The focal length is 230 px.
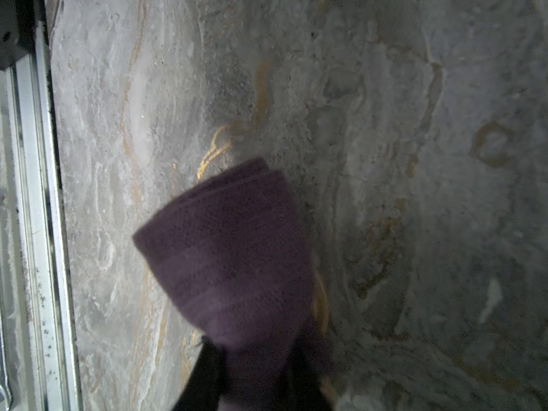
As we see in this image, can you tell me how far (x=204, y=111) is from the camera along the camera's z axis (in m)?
0.118

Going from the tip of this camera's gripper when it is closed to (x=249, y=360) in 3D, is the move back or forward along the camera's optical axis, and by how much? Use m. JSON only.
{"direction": "back", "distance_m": 0.026}

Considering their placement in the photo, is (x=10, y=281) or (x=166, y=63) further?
(x=10, y=281)

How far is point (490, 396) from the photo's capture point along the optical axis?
9.0cm

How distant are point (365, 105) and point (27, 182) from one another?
250 millimetres

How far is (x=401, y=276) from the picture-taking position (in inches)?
3.76

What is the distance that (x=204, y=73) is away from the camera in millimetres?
117

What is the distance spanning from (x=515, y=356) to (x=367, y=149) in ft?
0.266

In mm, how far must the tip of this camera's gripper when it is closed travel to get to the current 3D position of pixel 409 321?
63

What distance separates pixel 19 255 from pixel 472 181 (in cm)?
30.0

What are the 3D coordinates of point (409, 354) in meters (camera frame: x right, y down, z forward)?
(0.051, 0.053, 0.096)

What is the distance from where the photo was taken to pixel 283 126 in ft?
0.348

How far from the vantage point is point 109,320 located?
5.73 inches

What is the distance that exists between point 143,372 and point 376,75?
19.5cm

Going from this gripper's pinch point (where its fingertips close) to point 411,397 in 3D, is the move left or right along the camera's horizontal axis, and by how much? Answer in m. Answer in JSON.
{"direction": "right", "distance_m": 0.064}

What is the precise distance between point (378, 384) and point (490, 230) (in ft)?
0.224

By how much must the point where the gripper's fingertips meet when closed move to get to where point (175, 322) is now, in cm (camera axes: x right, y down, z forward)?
(-4.6, 1.5, 3.4)

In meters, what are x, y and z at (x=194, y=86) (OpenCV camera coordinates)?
(-0.043, -0.060, 0.119)

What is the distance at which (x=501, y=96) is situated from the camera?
85mm

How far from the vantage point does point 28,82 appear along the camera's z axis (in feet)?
0.529

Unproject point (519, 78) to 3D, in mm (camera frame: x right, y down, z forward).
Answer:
(79, -39, 84)

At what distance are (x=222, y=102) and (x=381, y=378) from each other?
134 mm

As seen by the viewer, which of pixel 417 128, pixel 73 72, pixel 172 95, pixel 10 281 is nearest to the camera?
pixel 417 128

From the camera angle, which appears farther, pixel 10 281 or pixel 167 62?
pixel 10 281

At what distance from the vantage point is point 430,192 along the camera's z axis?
0.092 m

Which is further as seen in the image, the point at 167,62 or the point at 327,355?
the point at 167,62

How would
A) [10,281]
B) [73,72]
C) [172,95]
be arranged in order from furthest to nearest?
[10,281]
[73,72]
[172,95]
